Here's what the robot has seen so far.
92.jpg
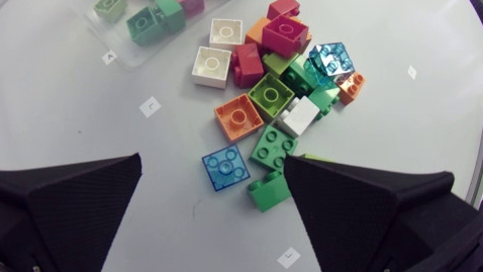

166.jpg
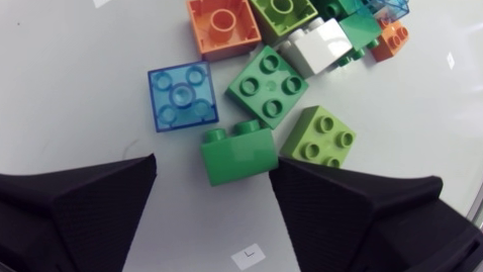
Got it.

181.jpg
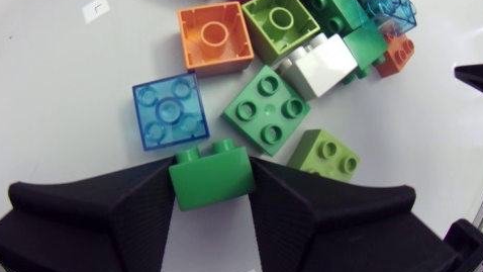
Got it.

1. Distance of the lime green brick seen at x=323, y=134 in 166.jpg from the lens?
120 mm.
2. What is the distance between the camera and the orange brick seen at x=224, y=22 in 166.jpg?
111 mm.
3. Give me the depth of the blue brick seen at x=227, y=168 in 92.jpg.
188 mm.
